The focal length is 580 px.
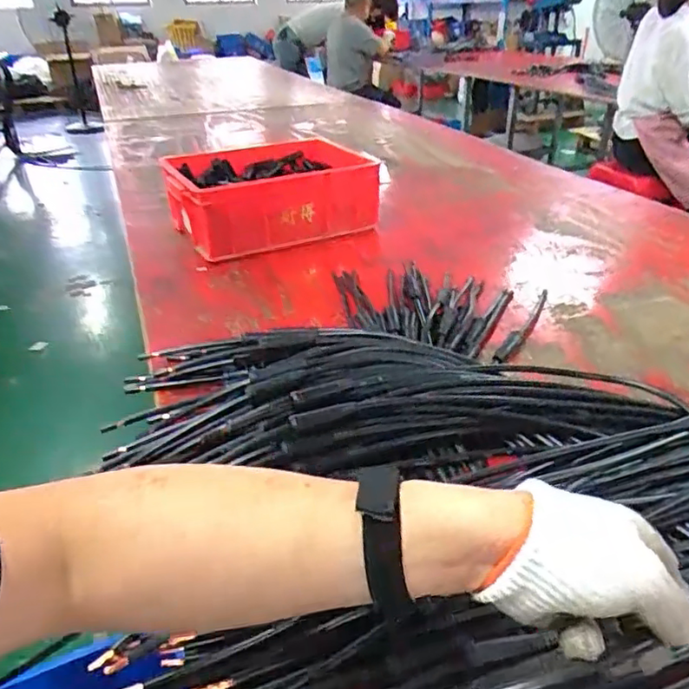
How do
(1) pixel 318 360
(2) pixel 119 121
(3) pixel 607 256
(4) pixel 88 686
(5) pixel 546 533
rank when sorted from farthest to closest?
(2) pixel 119 121, (3) pixel 607 256, (1) pixel 318 360, (4) pixel 88 686, (5) pixel 546 533

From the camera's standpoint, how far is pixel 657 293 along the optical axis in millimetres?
1020

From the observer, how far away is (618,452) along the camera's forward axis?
1.890ft

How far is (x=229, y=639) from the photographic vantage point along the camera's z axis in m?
0.460

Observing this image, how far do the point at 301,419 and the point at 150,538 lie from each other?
28.8cm

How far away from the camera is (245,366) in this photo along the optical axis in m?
0.779

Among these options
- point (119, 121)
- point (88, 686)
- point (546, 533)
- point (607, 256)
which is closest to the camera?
point (546, 533)

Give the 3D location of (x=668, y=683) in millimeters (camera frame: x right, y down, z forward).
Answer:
(225, 235, 404)

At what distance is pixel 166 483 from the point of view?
1.094ft

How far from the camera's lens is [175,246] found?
126.9 centimetres

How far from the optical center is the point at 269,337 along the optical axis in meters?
0.780

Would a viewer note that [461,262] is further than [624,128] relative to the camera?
No

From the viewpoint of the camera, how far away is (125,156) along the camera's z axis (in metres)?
1.968

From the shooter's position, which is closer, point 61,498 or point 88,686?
point 61,498

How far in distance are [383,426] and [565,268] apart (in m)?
0.697

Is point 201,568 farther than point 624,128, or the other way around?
point 624,128

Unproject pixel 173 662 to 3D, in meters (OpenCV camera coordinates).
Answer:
(-0.133, 0.247, 0.453)

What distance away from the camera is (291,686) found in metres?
0.412

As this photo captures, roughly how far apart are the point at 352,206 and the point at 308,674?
0.960 meters

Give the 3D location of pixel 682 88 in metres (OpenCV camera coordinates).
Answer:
(1.292, -0.980, 2.228)

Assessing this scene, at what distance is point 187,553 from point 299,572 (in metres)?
0.062

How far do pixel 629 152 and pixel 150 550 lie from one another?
273.3 cm

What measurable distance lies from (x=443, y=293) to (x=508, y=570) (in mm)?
684
